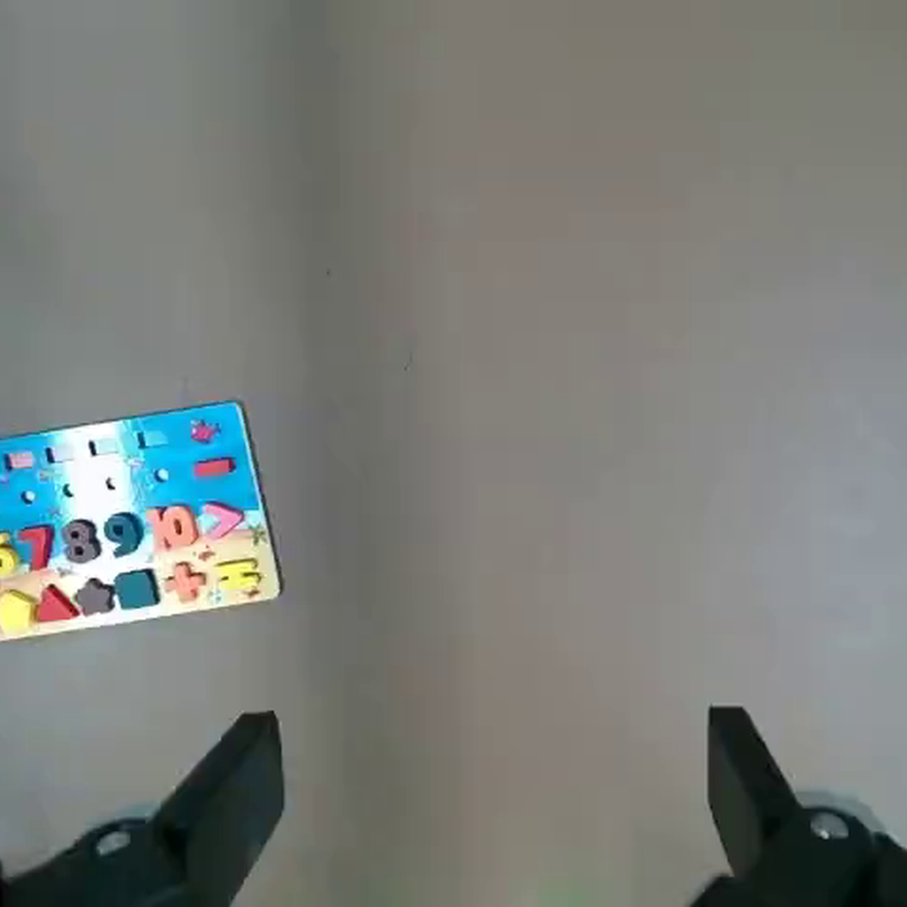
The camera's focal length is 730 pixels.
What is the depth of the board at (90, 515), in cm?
65.3
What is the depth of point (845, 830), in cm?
9.4
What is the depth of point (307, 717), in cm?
66.9
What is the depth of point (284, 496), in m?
0.64
